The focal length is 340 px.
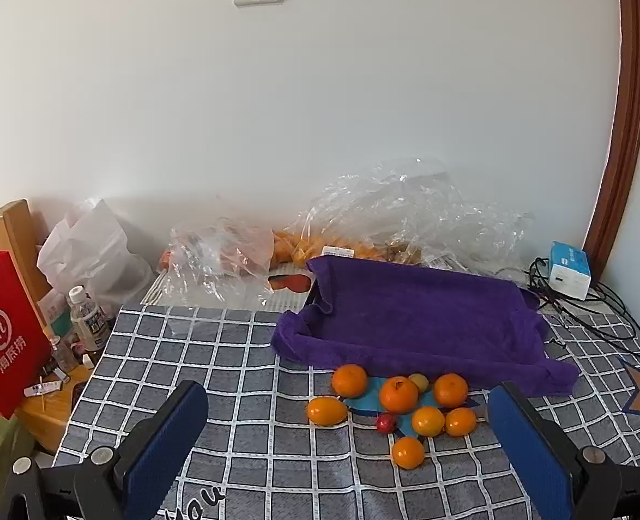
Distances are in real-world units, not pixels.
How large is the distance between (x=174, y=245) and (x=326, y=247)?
0.26m

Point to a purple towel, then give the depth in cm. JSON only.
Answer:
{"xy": [419, 324], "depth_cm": 45.7}

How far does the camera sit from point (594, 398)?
0.30m

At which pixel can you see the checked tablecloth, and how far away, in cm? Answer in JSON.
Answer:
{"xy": [300, 498], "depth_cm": 24.3}

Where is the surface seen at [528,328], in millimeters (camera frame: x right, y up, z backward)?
(295, -94, -404)

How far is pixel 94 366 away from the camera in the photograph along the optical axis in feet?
1.67

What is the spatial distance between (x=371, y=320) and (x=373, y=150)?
32.0 centimetres

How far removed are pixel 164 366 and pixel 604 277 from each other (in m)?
0.93

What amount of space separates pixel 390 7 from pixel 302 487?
71.2 centimetres

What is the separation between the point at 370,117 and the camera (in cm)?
57.0

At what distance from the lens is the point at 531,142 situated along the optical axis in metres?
0.56

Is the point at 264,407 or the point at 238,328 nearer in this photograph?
the point at 264,407

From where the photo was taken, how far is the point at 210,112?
0.57 metres

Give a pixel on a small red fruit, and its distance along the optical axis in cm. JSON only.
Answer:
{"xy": [385, 423], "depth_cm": 30.5}

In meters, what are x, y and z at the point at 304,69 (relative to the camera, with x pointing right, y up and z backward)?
(-0.034, 0.344, -0.535)

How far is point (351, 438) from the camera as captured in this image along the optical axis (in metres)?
0.30

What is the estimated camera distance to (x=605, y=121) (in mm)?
509

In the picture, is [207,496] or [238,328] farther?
[238,328]

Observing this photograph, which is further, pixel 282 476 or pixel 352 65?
pixel 352 65

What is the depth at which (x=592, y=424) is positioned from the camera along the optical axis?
0.28 metres
